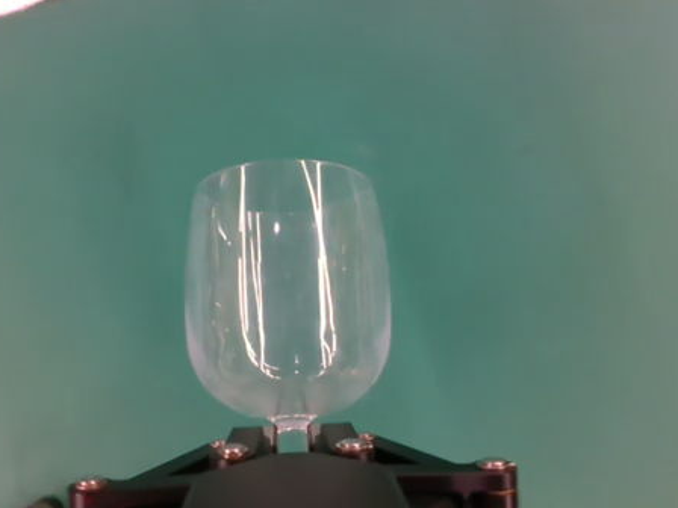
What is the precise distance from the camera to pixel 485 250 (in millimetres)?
425

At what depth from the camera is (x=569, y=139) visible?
43.8cm

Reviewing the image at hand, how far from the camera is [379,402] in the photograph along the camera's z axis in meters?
0.409

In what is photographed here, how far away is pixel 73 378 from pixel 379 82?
262mm

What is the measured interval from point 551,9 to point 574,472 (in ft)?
0.941

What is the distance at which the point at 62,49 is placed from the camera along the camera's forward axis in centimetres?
42.7

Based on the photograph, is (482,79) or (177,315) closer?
(177,315)

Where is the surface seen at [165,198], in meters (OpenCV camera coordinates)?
(-0.107, -0.034, 0.419)

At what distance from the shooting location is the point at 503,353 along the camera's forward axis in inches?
16.41

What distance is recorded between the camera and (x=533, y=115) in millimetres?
439

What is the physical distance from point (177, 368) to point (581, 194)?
26.9 centimetres

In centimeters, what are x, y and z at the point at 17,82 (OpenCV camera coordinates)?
(-20.3, -10.8, 42.3)

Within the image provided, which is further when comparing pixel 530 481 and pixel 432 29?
pixel 432 29

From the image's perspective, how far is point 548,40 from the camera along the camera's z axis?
0.446 meters

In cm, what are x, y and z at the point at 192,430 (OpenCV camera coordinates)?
(-8.6, 10.4, 40.0)

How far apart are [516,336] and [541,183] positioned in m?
0.096

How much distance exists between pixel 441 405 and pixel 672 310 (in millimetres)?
152

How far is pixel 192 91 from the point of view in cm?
42.9

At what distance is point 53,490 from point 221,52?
0.936 feet

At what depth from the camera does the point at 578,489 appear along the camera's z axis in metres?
0.408
